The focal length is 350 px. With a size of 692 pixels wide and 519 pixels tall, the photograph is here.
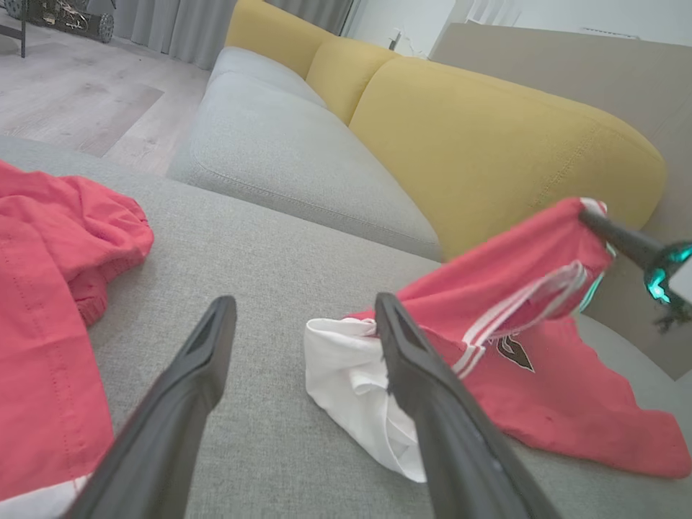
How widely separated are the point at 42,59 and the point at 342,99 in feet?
5.053

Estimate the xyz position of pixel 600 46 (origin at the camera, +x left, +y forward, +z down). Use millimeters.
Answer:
(-674, 1003, -566)

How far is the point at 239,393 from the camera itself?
0.195 metres

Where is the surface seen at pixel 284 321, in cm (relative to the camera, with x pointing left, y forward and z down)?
(4.6, 26.0, 4.7)

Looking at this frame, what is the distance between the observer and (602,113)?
69.7 cm

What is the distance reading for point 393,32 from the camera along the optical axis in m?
2.226

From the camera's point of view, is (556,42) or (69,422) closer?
(69,422)

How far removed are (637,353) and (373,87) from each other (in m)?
1.261

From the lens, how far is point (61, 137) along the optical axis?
3.475ft

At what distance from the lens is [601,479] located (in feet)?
0.923

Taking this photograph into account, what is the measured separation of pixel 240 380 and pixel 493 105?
864 millimetres

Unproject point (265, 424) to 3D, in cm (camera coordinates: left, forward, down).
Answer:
(4.5, 18.9, 9.2)

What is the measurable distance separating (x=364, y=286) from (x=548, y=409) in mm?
190

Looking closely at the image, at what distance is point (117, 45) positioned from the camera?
2515 millimetres

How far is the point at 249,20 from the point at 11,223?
2836mm

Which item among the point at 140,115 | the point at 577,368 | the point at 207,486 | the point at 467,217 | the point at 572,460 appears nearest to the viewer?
the point at 207,486

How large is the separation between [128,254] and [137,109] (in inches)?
69.51

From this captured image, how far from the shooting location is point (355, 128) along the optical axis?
1528 mm

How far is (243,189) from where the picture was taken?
1.868 feet

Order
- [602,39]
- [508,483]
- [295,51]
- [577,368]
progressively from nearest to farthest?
[508,483] → [577,368] → [602,39] → [295,51]

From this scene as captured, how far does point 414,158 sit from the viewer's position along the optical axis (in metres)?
1.052

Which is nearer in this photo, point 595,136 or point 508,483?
point 508,483

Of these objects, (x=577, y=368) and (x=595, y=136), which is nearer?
(x=577, y=368)
